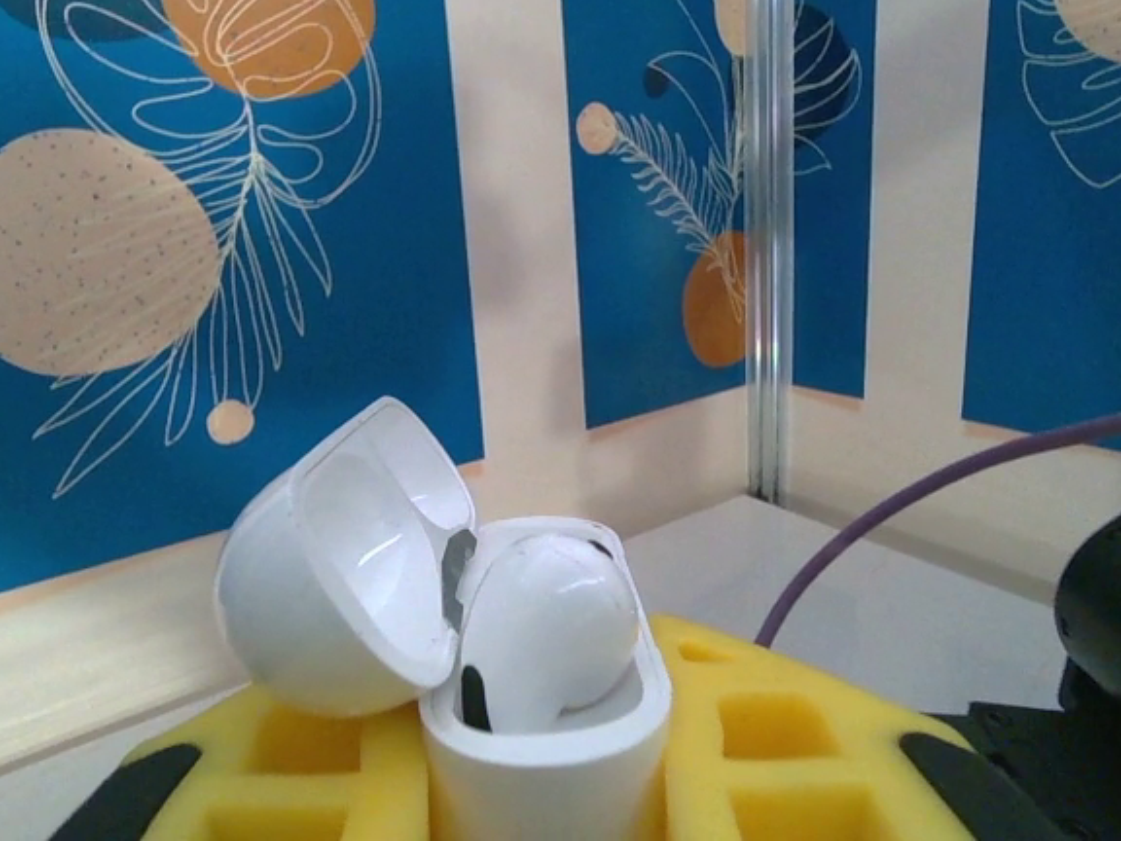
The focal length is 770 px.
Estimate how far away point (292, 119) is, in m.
0.60
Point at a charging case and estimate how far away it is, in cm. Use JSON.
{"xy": [335, 520], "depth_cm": 6.6}
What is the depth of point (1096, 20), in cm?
62.2
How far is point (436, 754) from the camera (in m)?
0.06
